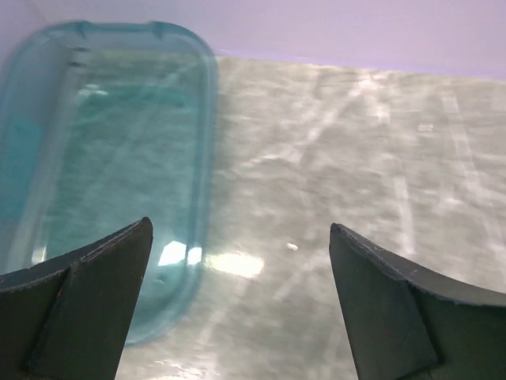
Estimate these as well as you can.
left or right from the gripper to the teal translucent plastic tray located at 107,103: left
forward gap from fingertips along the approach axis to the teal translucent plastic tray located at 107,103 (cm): 29.7
